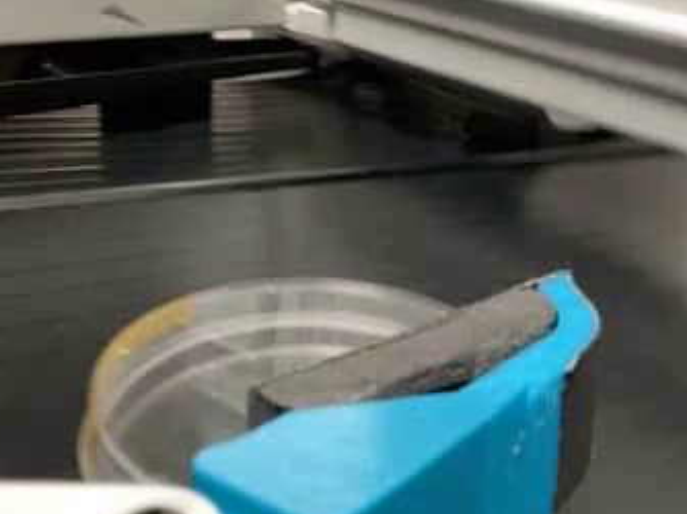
> how far away is point [1, 17] from the camera in this shot
(in millimetres) Tell me briefly.
367 millimeters.
> Which is at a greater distance from the camera, point [685, 278] or point [509, 72]? Tell me briefly.
Point [509, 72] is further.
> how far point [509, 72] from point [601, 510]
(in millimetres) Tell me briefly.
Somewhere around 250 millimeters.
> What distance separates point [194, 227] from the camera, in millimetres? Tell me briefly.
About 322 millimeters.
> what's the real distance point [1, 17] to point [642, 305]
(in millimetres) Tell me briefly.
About 261 millimeters apart.
> distance from point [194, 227] to point [685, 278], in millimetres? Tell me briefly.
Close to 172 millimeters.
